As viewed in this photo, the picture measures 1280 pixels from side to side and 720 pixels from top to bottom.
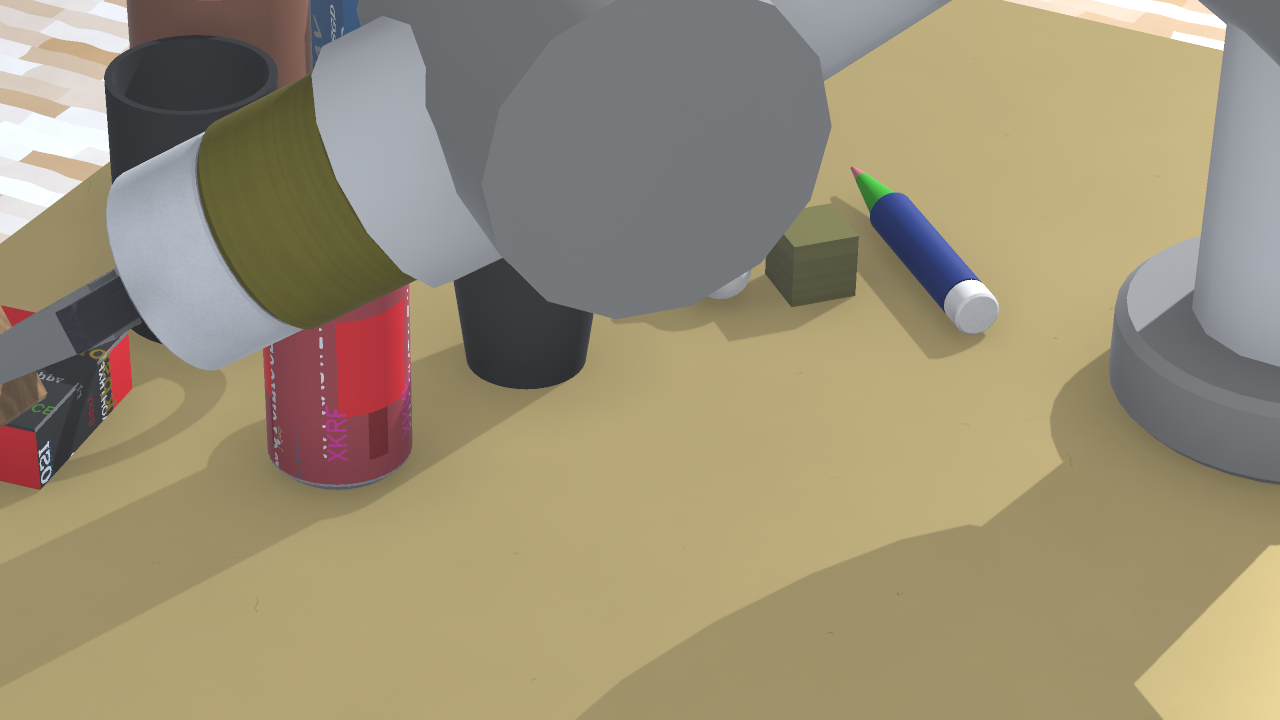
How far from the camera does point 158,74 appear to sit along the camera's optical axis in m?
1.32

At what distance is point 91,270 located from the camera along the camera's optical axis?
1366mm

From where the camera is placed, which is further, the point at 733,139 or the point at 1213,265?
the point at 1213,265

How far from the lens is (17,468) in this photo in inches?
48.48

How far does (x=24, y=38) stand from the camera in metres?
2.94

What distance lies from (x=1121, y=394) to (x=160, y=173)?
42.3 cm

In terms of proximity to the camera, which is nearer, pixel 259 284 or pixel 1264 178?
pixel 259 284

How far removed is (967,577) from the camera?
3.933 feet

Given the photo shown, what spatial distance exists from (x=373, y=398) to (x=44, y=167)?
5.210 ft

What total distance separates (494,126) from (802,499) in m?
0.34

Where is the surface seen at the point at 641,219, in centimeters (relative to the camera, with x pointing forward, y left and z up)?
(96.3, 0.0, 4.0)

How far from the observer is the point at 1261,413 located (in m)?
1.23

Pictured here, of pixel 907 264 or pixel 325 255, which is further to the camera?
pixel 907 264

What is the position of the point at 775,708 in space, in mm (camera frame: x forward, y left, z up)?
(1134, -45, -116)

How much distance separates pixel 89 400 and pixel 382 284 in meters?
0.28

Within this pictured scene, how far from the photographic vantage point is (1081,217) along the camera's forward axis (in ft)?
4.65

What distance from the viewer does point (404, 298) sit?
1.21 m
